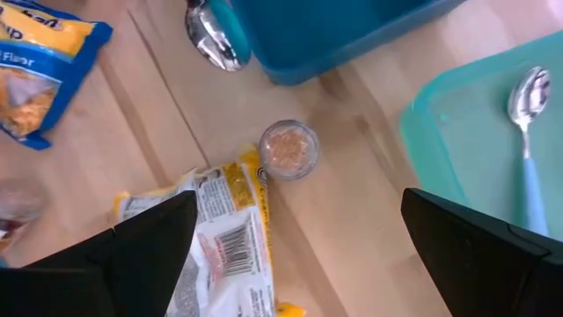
am i right that the spot at pixel (259, 196) is further from camera than the spot at pixel (277, 16)
No
depth from camera for the spot at pixel (348, 207)
(in m) Round it.
Around 0.23 m
Estimate how far from the lens the spot at pixel (259, 165) is. (in m) Round it.
Around 0.21 m
How far away from the viewer does the spot at pixel (444, 34) sit? (in m) Round it.
Around 0.23 m
From the camera, how far is the spot at pixel (258, 96)? (in m) Round it.
Around 0.24 m
